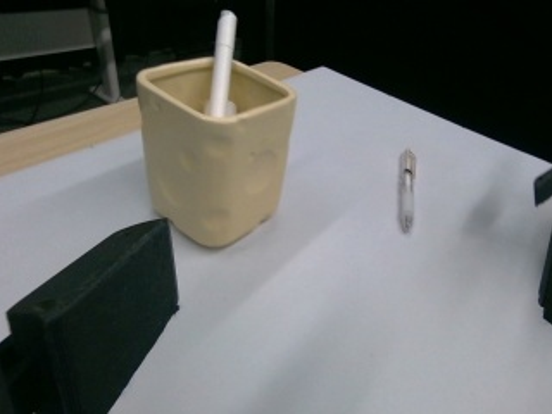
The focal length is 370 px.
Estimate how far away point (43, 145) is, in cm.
36.4
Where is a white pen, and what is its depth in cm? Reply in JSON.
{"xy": [406, 157], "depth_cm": 42.6}
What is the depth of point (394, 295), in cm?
28.0
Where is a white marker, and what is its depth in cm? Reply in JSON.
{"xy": [218, 106], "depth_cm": 26.2}
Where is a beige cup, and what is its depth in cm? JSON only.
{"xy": [213, 157], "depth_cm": 22.2}
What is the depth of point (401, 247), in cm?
32.2
